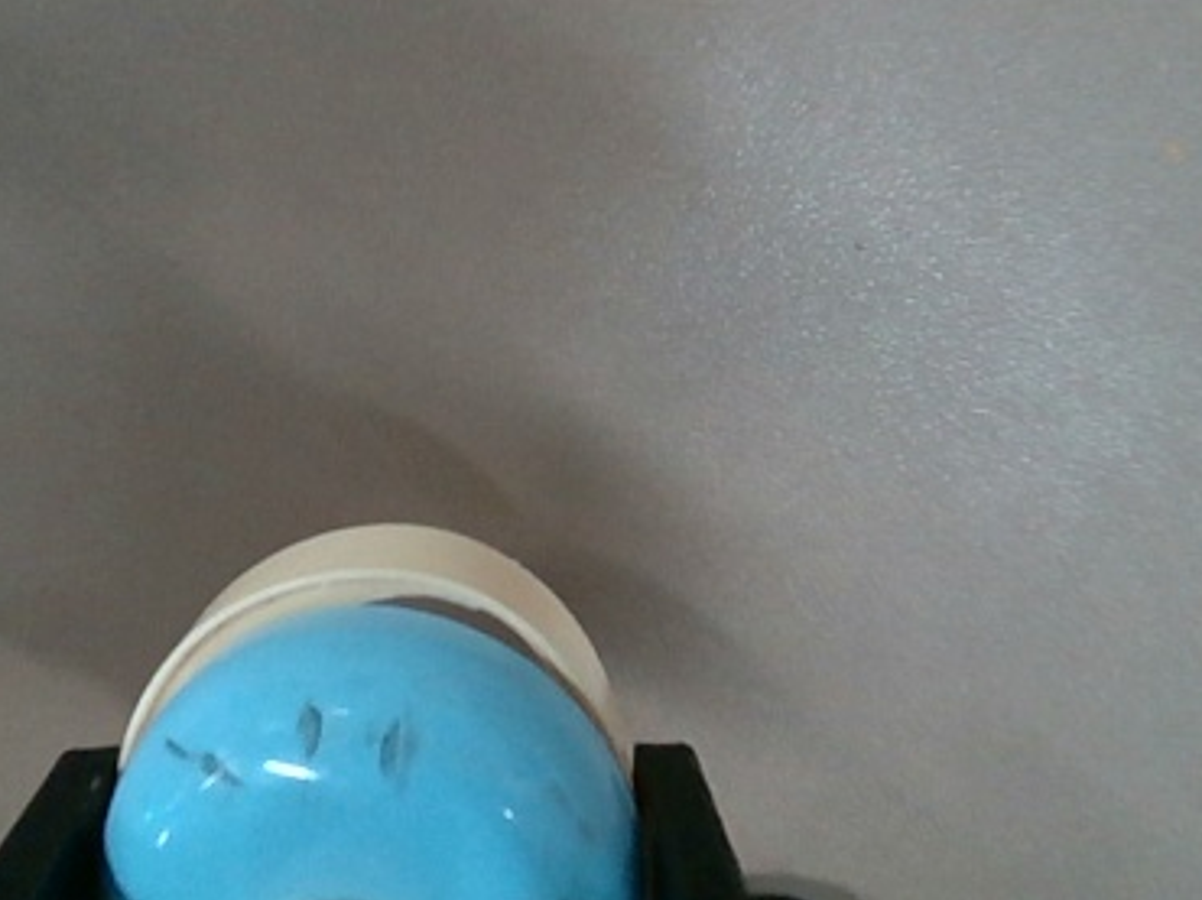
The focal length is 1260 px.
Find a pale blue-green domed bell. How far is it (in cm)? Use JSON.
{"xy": [375, 846], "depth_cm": 11.8}
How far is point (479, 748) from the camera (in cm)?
12.3
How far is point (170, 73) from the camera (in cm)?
18.0
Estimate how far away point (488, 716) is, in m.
0.125
